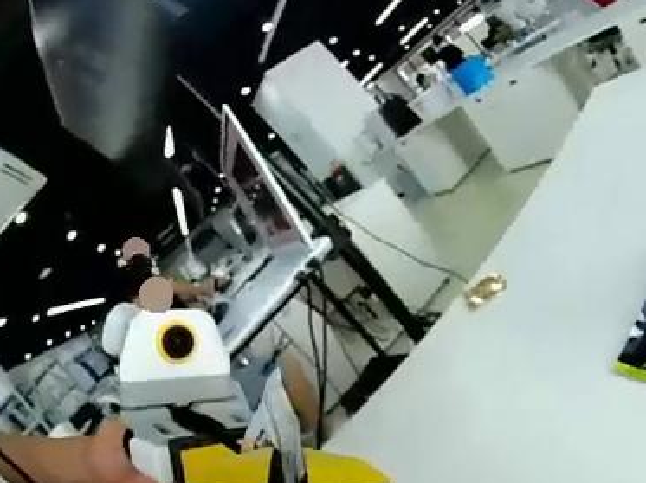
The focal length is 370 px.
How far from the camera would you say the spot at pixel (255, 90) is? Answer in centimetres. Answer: 489.2cm
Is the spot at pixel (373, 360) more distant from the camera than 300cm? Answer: no
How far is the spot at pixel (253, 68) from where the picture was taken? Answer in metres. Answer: 4.380m
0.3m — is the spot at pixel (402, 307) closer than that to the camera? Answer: no
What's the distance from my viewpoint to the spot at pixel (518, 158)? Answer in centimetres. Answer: 266.7cm
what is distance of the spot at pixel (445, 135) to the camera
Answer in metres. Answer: 3.527m
